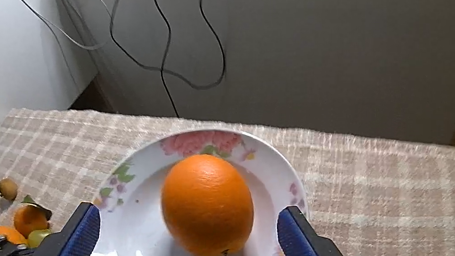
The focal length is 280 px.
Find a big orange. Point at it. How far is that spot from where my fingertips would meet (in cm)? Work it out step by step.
Where the fingertips would meet: at (189, 211), depth: about 12.9 cm
Big orange: at (208, 209), depth: about 16.5 cm
Ahead = object depth - fingertip depth = 16.5 - 12.9 = 3.6 cm
Right of the fingertips: about 1.2 cm
Down from the fingertips: about 0.9 cm
Total distance = sqrt(ahead^2 + right^2 + down^2) = sqrt(3.6^2 + 1.2^2 + 0.9^2) = 3.9 cm
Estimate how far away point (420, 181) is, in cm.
18.4
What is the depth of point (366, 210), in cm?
18.9
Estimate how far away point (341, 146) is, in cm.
23.8
